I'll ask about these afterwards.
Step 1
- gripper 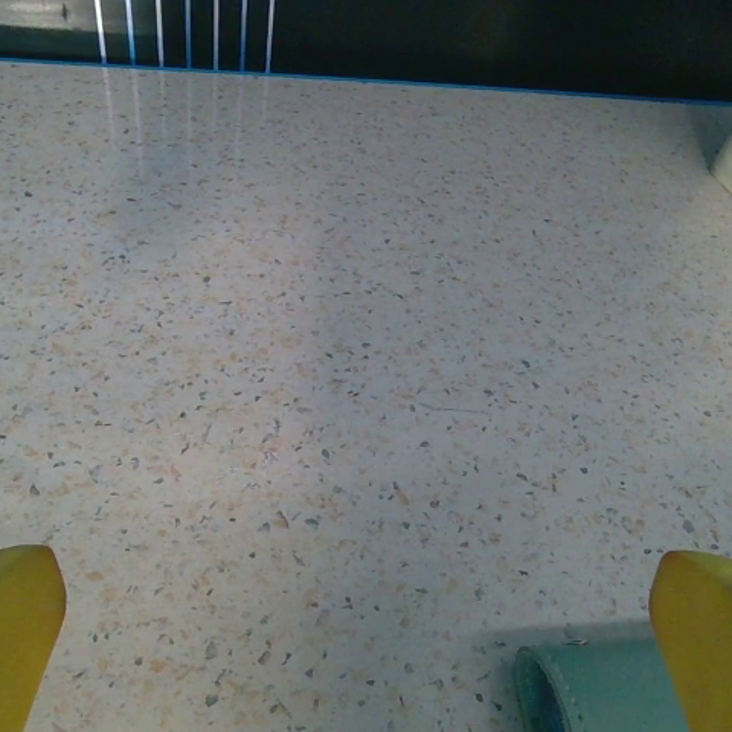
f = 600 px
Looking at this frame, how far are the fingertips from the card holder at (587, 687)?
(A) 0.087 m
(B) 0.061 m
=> (A) 0.087 m
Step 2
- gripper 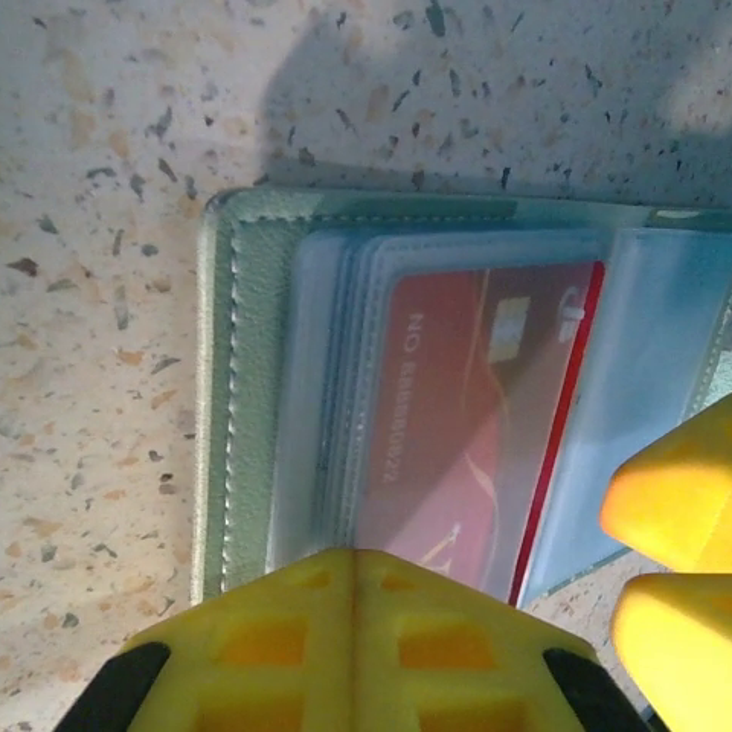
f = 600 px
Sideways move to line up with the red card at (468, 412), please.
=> 0.019 m to the right
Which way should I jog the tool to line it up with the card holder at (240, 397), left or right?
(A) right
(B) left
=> (B) left
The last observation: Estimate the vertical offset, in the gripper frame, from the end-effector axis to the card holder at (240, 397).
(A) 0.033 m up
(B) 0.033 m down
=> (A) 0.033 m up
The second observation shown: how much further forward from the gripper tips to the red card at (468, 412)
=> 0.019 m
